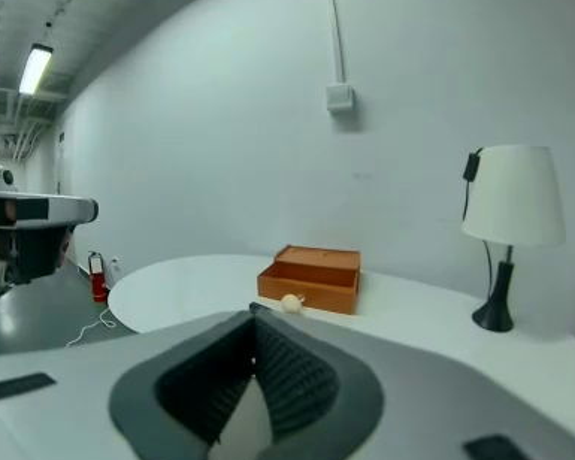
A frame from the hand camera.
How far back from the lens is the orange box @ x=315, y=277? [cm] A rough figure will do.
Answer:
It's 65cm away.
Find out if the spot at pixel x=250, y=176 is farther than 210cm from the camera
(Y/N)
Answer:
N.
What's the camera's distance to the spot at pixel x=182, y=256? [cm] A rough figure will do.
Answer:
That's 115cm.
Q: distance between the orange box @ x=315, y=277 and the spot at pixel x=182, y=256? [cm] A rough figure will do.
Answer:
It comes to 82cm.
